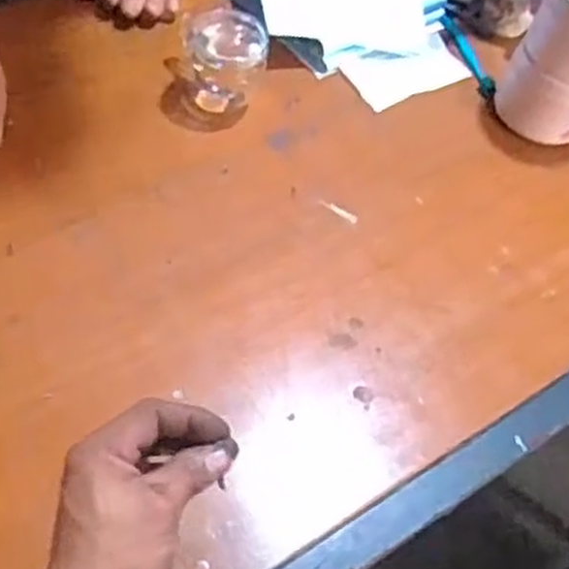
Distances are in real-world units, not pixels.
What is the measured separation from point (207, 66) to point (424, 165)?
10.78 inches

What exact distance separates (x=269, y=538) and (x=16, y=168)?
46.7cm

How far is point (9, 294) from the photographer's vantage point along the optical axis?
28.27 inches

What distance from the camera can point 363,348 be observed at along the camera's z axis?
743 mm

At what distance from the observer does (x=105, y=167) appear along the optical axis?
2.727ft

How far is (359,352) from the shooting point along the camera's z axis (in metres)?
0.740

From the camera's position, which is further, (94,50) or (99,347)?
(94,50)

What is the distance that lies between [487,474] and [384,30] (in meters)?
0.607

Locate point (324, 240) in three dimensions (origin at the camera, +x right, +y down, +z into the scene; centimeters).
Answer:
(4.2, -4.6, 84.4)

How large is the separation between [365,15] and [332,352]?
20.60 inches

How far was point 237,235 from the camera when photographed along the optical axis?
82.3cm

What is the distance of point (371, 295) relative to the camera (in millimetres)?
791

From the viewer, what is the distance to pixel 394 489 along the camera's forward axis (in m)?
0.663

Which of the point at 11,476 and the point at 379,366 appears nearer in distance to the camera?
the point at 11,476

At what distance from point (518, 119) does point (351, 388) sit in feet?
1.438

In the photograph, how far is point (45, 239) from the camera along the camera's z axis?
76.4cm

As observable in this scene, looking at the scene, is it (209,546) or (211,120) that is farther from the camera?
(211,120)

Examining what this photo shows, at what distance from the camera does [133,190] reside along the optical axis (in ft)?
2.694

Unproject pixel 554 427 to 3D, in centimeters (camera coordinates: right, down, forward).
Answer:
(24.6, 13.3, 73.5)

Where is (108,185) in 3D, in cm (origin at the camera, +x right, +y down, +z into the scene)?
(-18.9, -10.6, 81.7)

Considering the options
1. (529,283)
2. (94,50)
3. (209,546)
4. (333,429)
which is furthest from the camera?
(94,50)

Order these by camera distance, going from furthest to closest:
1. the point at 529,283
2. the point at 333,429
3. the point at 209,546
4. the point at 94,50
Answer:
the point at 94,50 → the point at 529,283 → the point at 333,429 → the point at 209,546

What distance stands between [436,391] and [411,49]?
1.635ft
